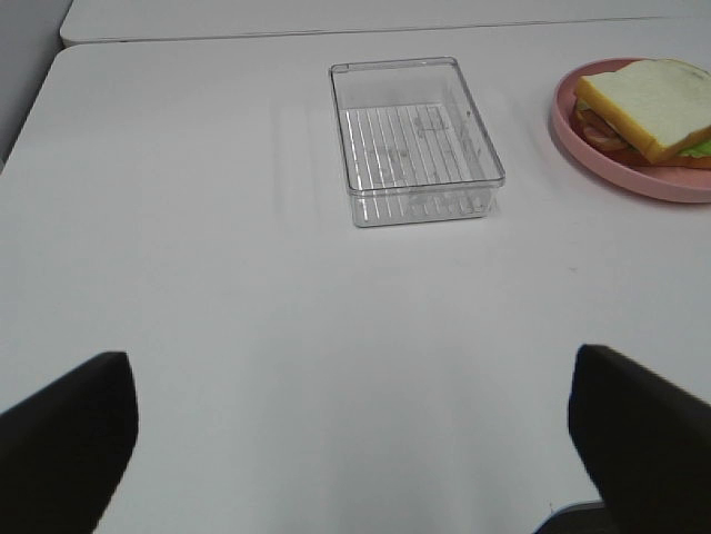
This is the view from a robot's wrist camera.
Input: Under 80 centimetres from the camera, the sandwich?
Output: Yes.
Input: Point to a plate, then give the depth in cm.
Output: 622,179, 50 centimetres
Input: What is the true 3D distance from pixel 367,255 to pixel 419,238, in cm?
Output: 5 centimetres.
